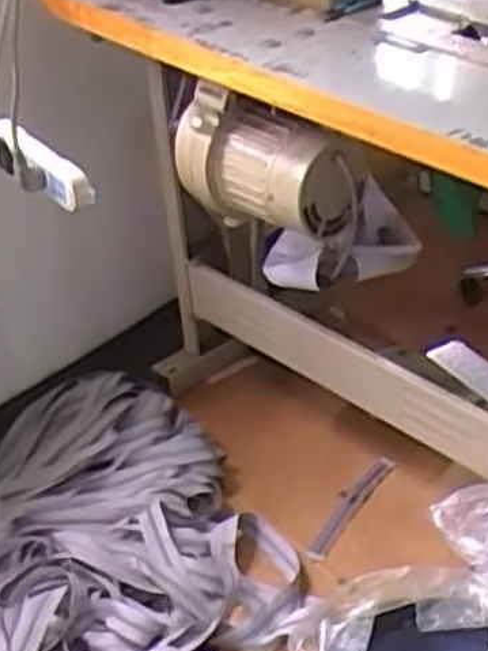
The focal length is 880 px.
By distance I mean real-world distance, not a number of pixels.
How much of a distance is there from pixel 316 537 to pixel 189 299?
461 millimetres

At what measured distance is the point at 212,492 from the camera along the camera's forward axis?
1386 mm

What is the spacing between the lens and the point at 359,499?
1413 mm

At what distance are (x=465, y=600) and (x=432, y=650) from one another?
3.20 inches

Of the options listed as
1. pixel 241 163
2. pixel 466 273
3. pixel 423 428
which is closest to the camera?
pixel 241 163

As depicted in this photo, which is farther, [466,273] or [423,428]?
[466,273]

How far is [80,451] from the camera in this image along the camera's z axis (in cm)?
148.0

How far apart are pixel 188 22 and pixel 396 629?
77.3 cm

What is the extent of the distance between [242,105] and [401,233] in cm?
44.0

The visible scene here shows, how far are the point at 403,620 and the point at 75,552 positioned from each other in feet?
1.617

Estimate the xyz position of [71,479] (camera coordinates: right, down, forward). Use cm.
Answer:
(-27.0, 24.7, 142.2)

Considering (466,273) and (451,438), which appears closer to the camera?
(451,438)

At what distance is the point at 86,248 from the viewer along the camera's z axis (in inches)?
57.67

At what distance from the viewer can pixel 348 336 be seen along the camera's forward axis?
1388 mm

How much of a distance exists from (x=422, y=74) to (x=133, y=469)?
2.356 feet

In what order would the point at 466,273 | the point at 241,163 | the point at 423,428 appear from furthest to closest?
the point at 466,273
the point at 423,428
the point at 241,163

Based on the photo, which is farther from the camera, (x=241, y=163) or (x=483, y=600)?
(x=241, y=163)

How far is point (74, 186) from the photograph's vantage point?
3.807 ft

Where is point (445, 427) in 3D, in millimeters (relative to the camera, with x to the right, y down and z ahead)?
(302, 152, 1292)

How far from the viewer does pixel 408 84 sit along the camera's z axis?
3.956 ft

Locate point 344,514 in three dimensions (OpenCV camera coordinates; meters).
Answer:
(0.161, 0.306, 1.392)

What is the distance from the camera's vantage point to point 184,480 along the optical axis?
1374 mm

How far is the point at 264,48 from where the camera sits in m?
1.143
